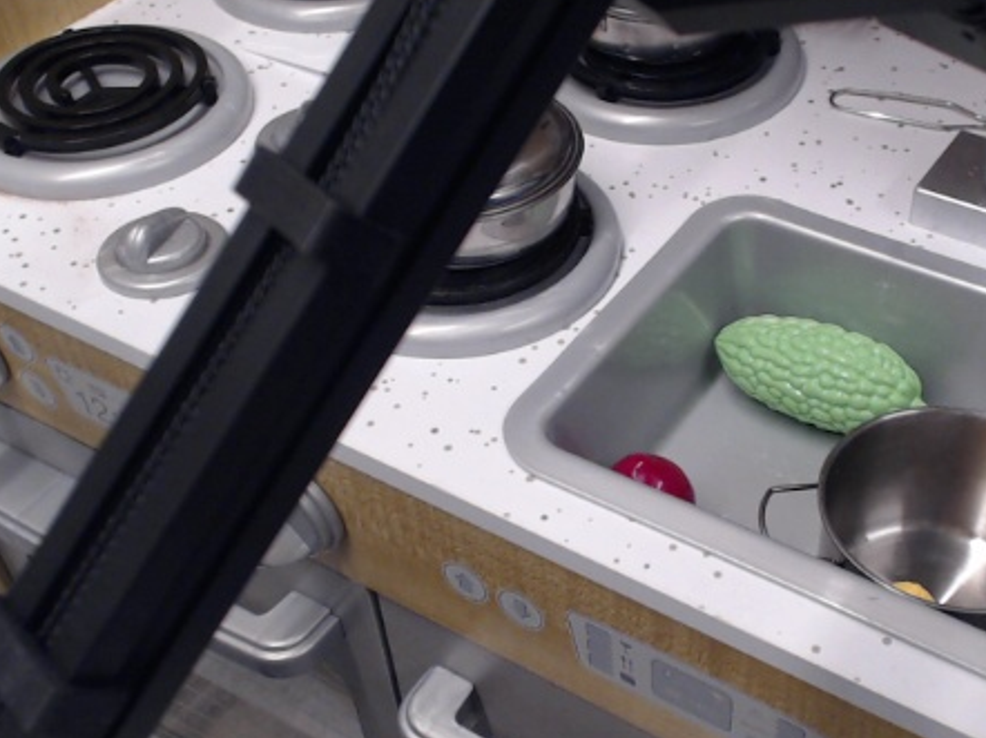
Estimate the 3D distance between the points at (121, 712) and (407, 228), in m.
0.079
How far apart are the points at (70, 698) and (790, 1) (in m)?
0.134
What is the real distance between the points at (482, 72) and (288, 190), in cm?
3.1
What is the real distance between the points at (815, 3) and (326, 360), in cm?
8.0
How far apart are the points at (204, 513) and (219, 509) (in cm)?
0.2
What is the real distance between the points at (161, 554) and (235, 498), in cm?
1.2
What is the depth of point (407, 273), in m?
0.186
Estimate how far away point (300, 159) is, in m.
0.182
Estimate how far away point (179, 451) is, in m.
0.181
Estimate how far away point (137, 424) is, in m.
0.186
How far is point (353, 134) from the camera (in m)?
0.179
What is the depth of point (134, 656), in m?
0.187
